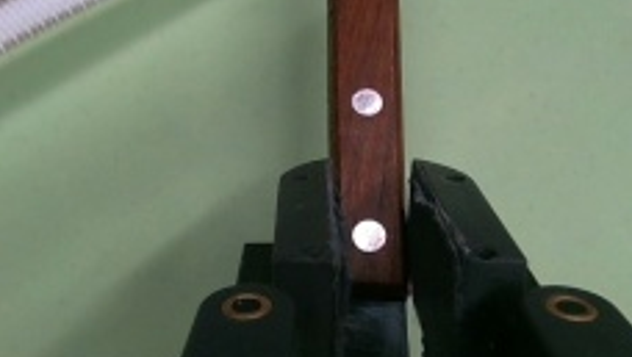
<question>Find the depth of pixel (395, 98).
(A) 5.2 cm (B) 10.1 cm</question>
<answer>(B) 10.1 cm</answer>
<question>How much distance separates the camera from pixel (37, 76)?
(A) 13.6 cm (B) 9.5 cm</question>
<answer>(A) 13.6 cm</answer>
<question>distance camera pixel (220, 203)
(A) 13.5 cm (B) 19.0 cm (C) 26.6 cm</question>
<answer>(A) 13.5 cm</answer>
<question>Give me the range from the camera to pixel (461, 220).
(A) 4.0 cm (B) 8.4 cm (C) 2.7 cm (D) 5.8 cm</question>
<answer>(B) 8.4 cm</answer>
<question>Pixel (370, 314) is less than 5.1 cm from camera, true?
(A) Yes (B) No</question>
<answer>(B) No</answer>
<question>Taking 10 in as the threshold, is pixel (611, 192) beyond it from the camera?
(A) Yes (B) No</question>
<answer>(B) No</answer>
